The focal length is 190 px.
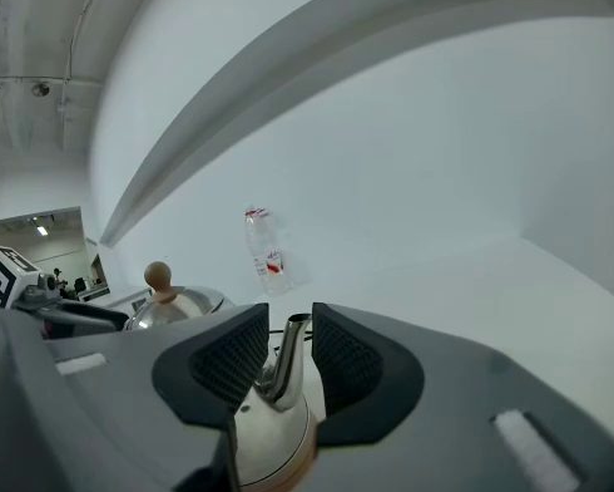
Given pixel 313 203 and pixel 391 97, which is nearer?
pixel 391 97

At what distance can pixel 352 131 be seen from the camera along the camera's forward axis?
448 millimetres

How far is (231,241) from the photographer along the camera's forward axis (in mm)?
769

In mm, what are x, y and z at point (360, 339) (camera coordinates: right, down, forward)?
(22, 39, 75)

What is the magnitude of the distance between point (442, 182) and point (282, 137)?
480 millimetres

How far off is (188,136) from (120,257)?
238.5cm

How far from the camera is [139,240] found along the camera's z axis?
1318 millimetres

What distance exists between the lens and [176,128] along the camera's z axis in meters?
0.561

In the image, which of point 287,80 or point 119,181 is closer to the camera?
point 287,80

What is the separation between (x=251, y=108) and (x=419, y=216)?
643mm

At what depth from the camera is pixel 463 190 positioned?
1.270ft

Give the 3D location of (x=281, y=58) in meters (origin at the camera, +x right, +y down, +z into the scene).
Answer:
(-0.070, -0.565, 0.404)

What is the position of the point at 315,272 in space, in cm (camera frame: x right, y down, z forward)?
(2.7, 9.0, 63.8)

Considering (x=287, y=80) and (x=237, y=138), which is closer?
(x=287, y=80)

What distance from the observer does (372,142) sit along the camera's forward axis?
438mm

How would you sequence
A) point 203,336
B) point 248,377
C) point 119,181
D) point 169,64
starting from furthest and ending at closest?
point 119,181, point 169,64, point 248,377, point 203,336

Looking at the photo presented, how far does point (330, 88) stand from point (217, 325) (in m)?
0.601

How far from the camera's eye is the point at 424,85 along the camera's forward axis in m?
0.333

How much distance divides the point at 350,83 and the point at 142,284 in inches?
93.24

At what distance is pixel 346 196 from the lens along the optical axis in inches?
20.31

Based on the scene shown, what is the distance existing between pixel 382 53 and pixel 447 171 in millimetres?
361

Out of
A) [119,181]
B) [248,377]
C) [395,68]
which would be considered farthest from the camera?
[119,181]

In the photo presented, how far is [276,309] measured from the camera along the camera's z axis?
538mm
